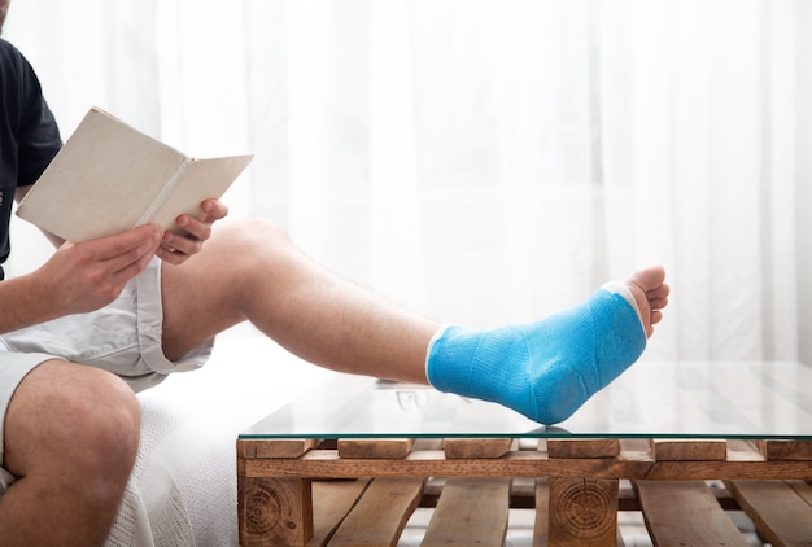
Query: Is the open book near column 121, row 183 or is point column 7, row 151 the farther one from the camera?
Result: Point column 7, row 151 is the farther one.
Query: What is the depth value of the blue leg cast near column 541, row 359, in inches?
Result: Around 77.6 in.
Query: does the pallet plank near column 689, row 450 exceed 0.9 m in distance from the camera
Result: yes
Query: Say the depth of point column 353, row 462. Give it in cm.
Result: Estimated at 192.8 cm.
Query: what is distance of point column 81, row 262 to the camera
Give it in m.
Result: Around 1.873 m.
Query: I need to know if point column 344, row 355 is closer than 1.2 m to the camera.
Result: no
